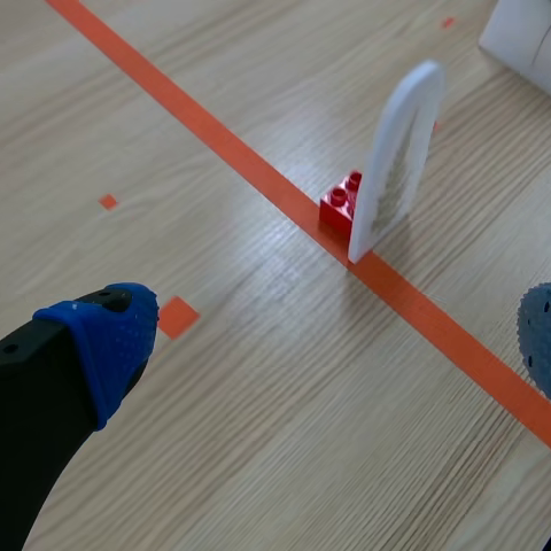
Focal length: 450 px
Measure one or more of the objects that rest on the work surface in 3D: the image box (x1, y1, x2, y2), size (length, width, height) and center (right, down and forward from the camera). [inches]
1. white curved block: [349, 61, 444, 263]; [2.1, 0.7, 4.2]; [2.3, -1.9, 8.9] in

